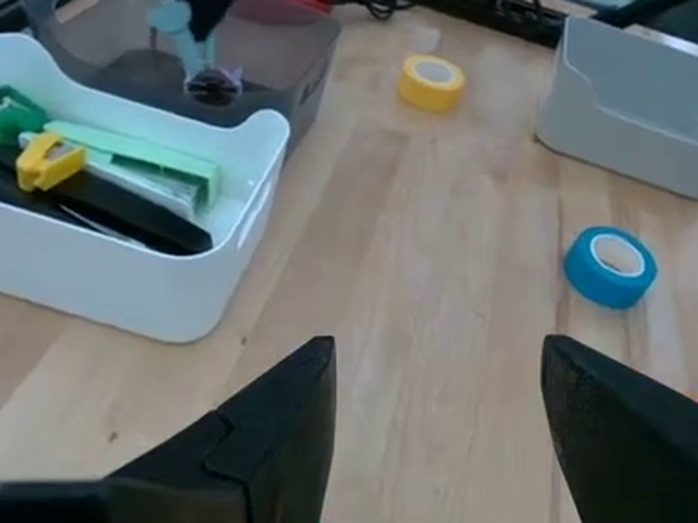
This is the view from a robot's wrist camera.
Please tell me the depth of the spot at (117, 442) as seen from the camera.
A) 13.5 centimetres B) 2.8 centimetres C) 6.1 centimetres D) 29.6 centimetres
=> D) 29.6 centimetres
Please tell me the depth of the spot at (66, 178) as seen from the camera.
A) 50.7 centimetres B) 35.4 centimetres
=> B) 35.4 centimetres
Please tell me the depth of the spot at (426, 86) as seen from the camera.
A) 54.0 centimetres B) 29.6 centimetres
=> A) 54.0 centimetres
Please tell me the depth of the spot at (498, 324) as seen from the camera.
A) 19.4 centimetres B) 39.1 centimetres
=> B) 39.1 centimetres
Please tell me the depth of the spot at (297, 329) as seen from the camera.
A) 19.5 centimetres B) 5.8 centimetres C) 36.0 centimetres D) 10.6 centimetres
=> C) 36.0 centimetres
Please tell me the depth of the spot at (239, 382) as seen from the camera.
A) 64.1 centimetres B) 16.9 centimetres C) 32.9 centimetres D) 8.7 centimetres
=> C) 32.9 centimetres
